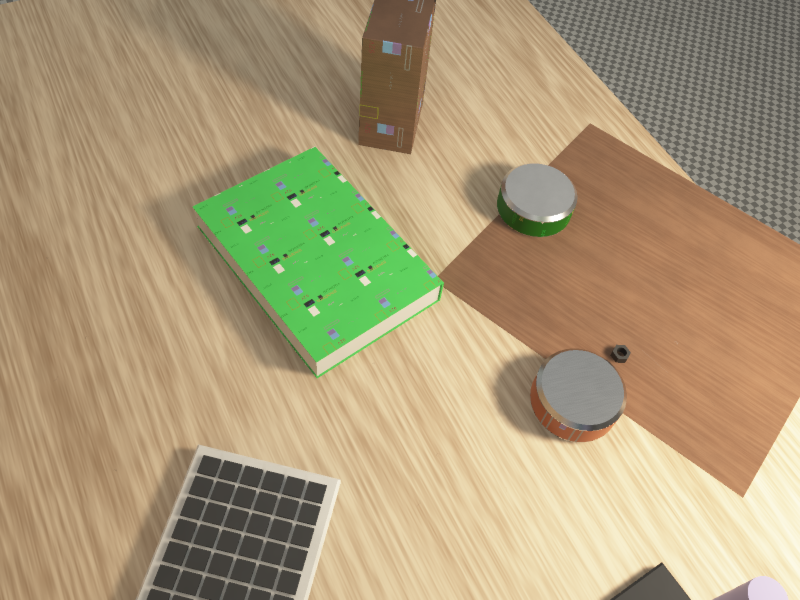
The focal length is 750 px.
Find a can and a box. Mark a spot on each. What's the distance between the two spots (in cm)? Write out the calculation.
Can: pixel (536, 200), depth: about 81.7 cm
Box: pixel (394, 72), depth: about 79.2 cm
Gap in the image plane: about 20.3 cm
Depth gap = 81.7 - 79.2 = 2.5 cm
Distance = sqrt(gap in the image plane^2 + depth gap^2) = sqrt(20.3^2 + 2.5^2) = 20.5 cm
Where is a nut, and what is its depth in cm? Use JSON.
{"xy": [622, 350], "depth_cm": 75.7}
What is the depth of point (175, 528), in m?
0.617
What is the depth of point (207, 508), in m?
0.628
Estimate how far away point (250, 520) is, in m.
0.625
